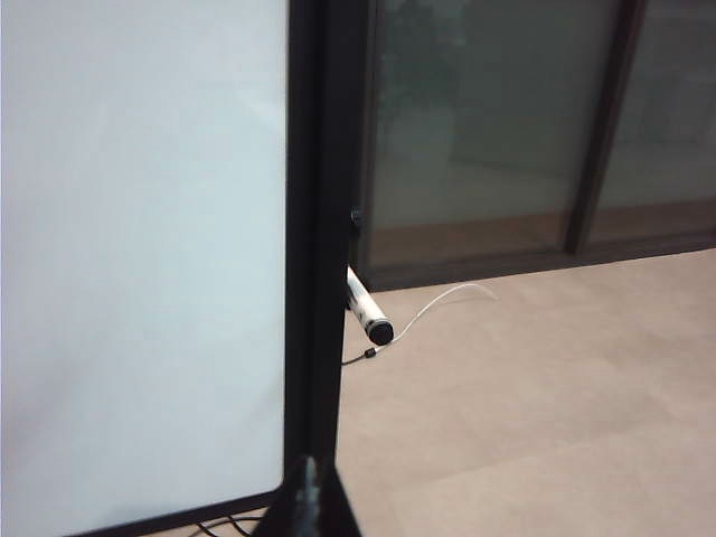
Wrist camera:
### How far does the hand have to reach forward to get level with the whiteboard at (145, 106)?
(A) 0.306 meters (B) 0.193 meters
(B)

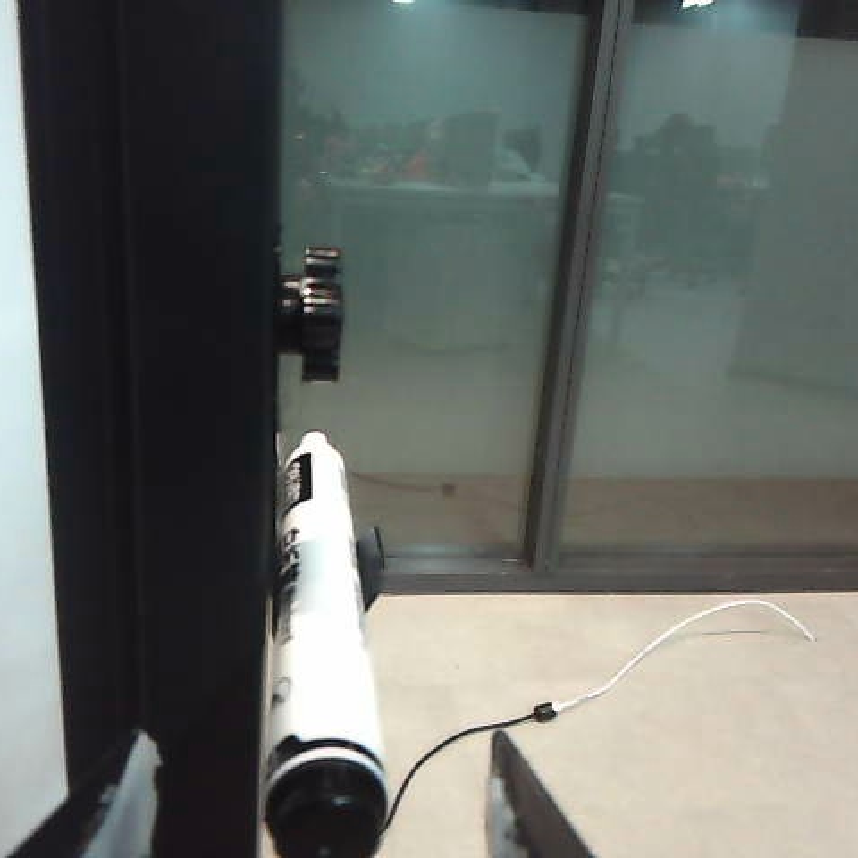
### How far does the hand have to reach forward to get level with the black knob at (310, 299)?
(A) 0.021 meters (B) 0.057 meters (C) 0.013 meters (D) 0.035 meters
(B)

